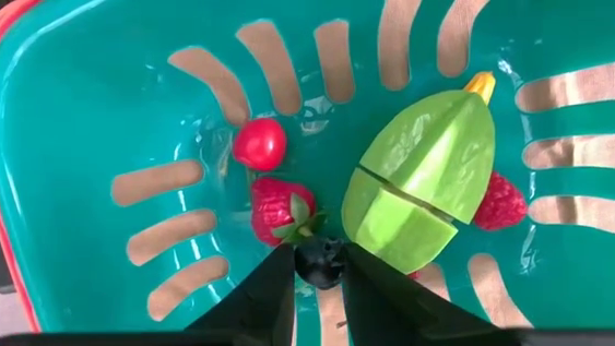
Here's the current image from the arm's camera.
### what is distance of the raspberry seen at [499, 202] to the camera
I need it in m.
About 0.157 meters from the camera.

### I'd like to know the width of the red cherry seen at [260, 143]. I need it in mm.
23 millimeters or so.

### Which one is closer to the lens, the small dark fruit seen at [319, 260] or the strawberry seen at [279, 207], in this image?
The small dark fruit is nearer the lens.

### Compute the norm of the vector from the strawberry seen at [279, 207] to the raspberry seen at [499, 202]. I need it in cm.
roughly 9.8 centimeters

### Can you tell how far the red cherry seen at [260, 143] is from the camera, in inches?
Approximately 6.2 inches.

